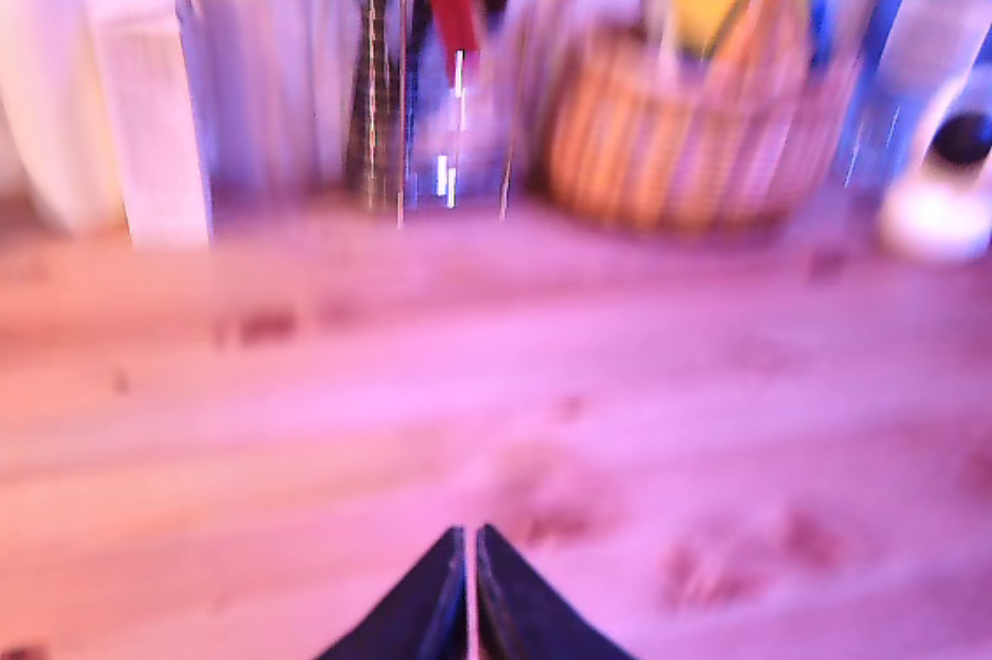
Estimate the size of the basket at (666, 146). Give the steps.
Actual span ≈ 20.4 cm
Opposite edges: (551, 123), (834, 147)
Apparent span = √((834 − 551)² + (147 − 123)²) = 284 px
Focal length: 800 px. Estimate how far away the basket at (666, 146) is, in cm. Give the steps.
Distance from the camera = focal length × actual span ÷ apparent span = 800 × 20.4 ÷ 284 = 57.5 cm
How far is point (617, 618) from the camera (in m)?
0.33
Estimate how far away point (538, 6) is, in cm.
54.7
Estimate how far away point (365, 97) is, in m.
0.56
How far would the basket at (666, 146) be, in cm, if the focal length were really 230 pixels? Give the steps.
Distance from the camera = focal length × actual span ÷ apparent span = 230 × 20.4 ÷ 284 = 16.5 cm
